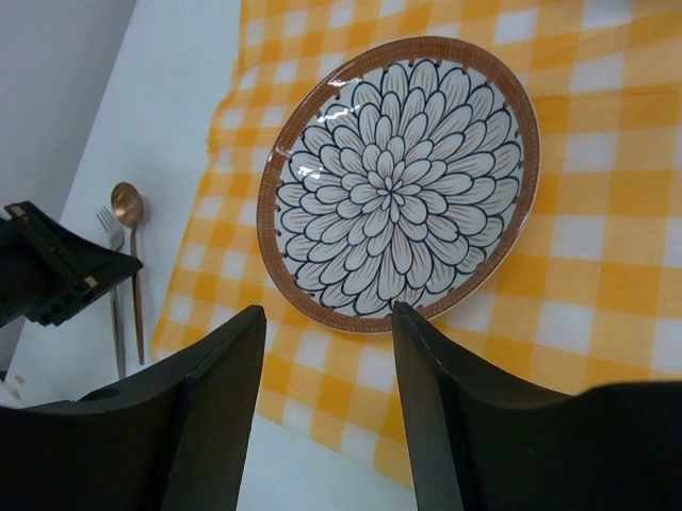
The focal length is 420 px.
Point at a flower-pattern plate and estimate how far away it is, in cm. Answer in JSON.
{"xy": [394, 181], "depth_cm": 30.0}
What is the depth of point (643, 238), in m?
0.21
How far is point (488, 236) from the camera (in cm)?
24.4
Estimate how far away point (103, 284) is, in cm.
38.2
